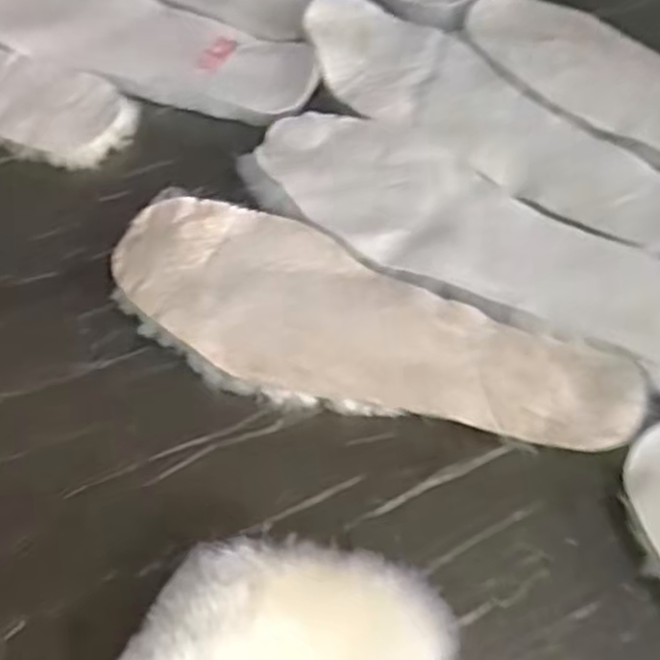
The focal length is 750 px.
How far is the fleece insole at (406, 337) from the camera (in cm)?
35.1
